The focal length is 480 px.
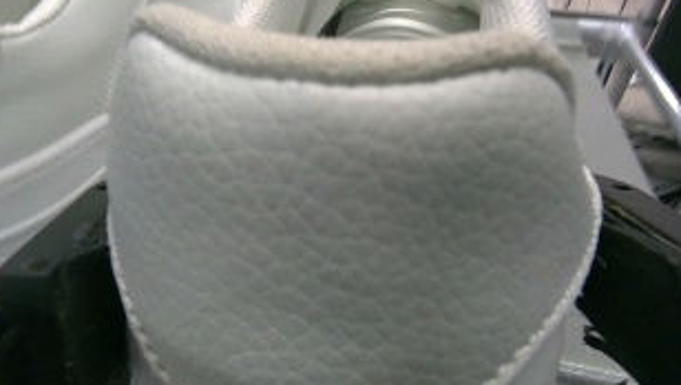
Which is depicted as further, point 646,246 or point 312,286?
point 646,246

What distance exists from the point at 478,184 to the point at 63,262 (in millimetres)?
54

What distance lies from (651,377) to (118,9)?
174mm

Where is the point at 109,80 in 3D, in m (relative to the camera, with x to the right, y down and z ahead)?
(-0.081, -0.039, 0.161)

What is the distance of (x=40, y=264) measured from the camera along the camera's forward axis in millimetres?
63

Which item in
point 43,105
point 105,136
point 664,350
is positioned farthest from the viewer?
point 105,136

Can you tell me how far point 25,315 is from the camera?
2.44 inches

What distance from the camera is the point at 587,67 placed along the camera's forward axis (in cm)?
29.1

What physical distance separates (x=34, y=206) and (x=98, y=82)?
0.150ft

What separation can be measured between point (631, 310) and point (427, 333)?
4.2 centimetres

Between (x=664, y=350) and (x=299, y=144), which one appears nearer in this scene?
(x=299, y=144)

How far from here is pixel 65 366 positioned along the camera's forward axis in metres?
0.065

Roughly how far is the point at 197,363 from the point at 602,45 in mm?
343

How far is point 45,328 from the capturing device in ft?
0.206

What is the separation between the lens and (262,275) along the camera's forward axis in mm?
52

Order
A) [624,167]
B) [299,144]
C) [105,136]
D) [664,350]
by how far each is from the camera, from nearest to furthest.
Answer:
[299,144], [664,350], [105,136], [624,167]

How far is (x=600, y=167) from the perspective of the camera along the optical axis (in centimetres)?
21.9

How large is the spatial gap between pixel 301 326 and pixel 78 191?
5.35 inches

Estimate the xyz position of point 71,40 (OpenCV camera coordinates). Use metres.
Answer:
(-0.085, -0.048, 0.143)

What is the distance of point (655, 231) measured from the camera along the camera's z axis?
7.6 cm

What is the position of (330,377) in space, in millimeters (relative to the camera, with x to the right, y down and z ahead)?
(-1, 20, 55)

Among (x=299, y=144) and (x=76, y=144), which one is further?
(x=76, y=144)

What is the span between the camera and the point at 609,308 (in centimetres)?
8.2
